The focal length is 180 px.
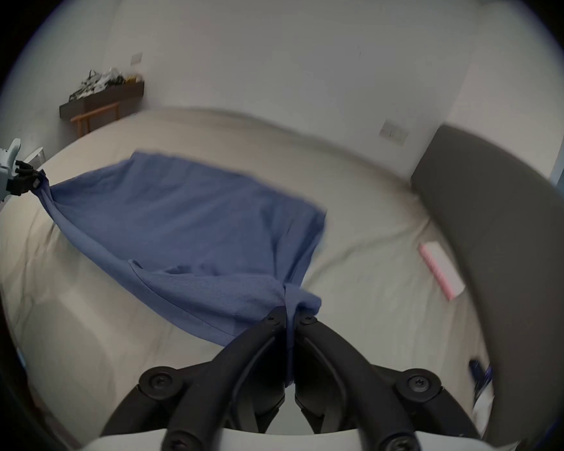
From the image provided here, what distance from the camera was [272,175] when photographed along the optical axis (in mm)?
567

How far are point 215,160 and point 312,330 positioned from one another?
0.60 meters

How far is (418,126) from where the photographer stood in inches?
32.46

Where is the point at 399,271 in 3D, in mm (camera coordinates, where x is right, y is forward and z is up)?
(292, 385, -114)

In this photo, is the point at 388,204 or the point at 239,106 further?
the point at 239,106

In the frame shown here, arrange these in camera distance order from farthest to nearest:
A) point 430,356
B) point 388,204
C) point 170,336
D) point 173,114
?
1. point 173,114
2. point 388,204
3. point 430,356
4. point 170,336

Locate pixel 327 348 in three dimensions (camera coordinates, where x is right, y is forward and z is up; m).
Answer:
(0.018, 0.063, -0.051)

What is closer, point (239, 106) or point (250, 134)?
point (250, 134)

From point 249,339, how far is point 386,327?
0.32 metres

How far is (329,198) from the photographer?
1.811ft

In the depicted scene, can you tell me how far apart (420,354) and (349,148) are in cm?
114.0

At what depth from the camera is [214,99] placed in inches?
40.87

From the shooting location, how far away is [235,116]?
3.508ft

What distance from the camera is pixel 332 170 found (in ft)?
2.40

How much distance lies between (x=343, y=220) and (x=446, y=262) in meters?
0.45

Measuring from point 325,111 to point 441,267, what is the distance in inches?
40.27

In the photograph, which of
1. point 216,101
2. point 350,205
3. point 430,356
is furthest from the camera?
point 216,101

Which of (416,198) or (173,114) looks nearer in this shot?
(416,198)

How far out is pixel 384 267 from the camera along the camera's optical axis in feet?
1.26

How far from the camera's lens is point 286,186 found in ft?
1.76

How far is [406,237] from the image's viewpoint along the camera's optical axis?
507 millimetres

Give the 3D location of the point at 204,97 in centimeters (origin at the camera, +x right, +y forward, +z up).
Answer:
(-57.2, 103.8, 92.0)

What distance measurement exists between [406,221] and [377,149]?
64.6 centimetres
